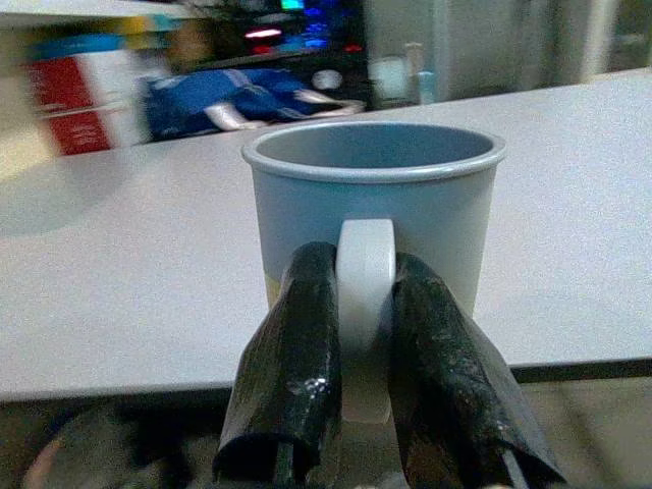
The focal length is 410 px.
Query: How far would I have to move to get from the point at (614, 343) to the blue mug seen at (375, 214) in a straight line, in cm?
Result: About 16.6 cm.
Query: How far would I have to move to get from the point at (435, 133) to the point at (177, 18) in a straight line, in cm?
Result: About 112.2 cm.
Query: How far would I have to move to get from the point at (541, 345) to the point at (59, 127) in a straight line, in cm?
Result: About 97.8 cm.
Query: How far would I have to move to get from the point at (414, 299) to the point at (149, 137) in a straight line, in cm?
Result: About 101.2 cm.
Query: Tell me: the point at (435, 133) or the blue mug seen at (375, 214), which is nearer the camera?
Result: The blue mug seen at (375, 214).
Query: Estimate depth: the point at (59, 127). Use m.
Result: About 0.859 m.
